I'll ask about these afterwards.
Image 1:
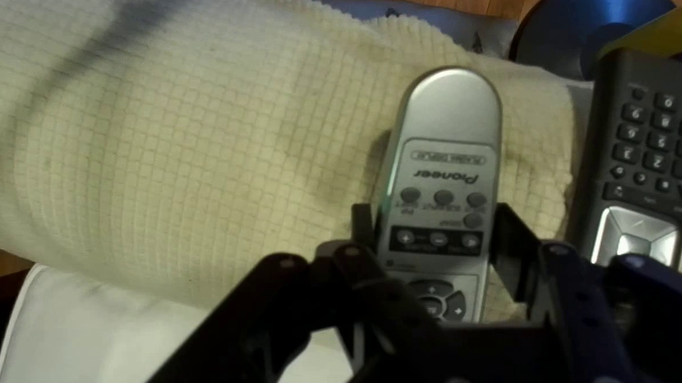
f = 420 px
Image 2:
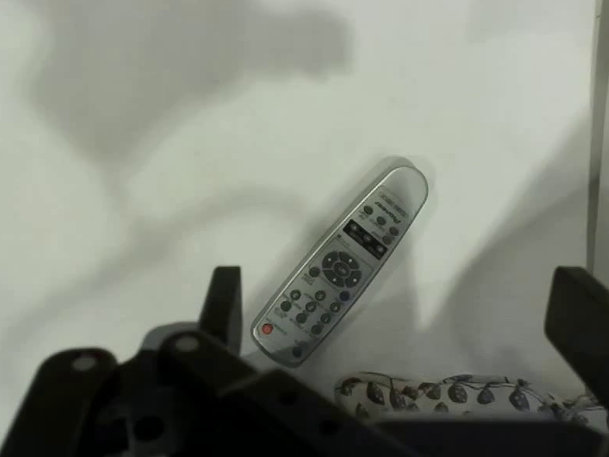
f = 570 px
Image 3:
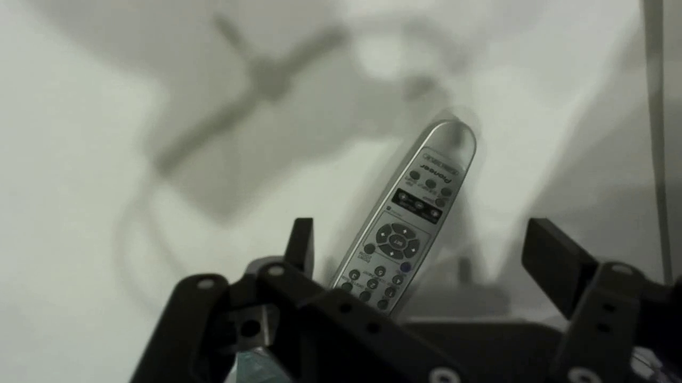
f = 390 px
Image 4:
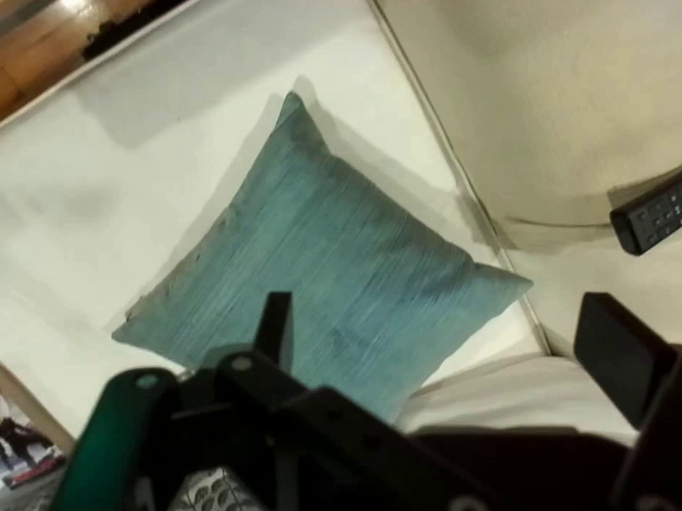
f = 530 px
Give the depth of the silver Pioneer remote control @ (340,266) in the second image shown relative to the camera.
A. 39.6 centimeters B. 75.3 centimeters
A
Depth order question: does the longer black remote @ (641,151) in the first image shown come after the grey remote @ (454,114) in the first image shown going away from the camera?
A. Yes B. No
A
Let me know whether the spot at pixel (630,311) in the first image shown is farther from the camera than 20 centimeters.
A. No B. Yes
A
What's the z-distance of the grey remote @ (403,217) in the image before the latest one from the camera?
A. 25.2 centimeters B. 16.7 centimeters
A
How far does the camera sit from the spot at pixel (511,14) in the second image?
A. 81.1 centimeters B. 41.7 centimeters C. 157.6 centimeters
B
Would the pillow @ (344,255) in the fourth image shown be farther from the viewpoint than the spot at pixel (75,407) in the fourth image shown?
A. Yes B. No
B
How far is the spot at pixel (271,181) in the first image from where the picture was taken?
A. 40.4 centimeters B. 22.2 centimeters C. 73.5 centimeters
B
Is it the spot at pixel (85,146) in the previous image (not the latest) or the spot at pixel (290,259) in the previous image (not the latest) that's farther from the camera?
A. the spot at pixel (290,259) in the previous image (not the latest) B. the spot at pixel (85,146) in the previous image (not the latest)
B
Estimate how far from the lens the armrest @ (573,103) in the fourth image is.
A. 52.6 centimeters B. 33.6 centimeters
A
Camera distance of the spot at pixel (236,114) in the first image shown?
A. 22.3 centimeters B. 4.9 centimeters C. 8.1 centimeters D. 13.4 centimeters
A
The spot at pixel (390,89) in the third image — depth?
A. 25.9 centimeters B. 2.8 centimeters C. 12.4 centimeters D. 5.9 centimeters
A
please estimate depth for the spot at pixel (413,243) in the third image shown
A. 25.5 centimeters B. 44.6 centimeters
A
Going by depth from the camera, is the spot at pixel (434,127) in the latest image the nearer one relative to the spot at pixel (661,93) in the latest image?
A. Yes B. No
B
